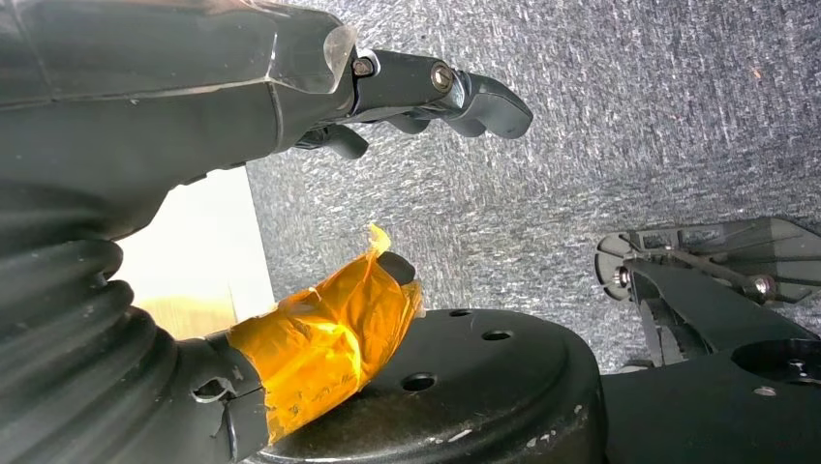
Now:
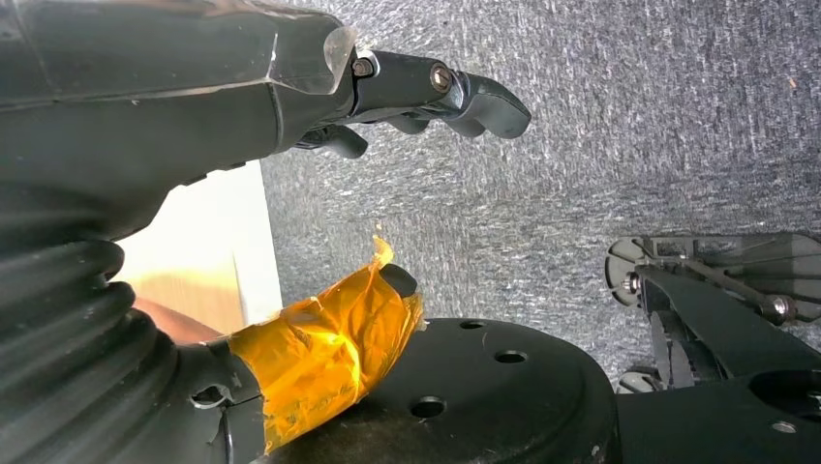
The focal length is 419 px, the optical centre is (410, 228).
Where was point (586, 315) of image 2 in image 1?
[580, 313]
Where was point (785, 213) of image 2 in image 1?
[762, 199]
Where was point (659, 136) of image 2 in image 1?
[637, 133]
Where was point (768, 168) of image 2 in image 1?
[742, 157]
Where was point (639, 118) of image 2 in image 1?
[616, 116]
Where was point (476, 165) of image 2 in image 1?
[463, 173]
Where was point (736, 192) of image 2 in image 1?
[714, 182]
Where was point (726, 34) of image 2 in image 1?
[691, 31]
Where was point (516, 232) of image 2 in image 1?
[506, 236]
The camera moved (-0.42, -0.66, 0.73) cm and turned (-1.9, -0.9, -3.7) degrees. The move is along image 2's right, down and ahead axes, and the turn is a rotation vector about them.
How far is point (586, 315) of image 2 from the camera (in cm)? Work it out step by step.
Same point in image 1: (580, 313)
Lens distortion: small
Without the rotation = (580, 313) rotated by (1.9, 0.9, 3.7) degrees = (581, 310)
Parallax in x = 581 - 586 = -5 px, too small to triangulate
Estimated depth ≈ 68.6 cm
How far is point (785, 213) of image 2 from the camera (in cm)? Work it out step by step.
Same point in image 1: (762, 199)
Lens distortion: small
Without the rotation = (762, 199) rotated by (1.9, 0.9, 3.7) degrees = (776, 208)
Parallax in x = 776 - 785 = -9 px, too small to triangulate
Estimated depth ≈ 48.0 cm
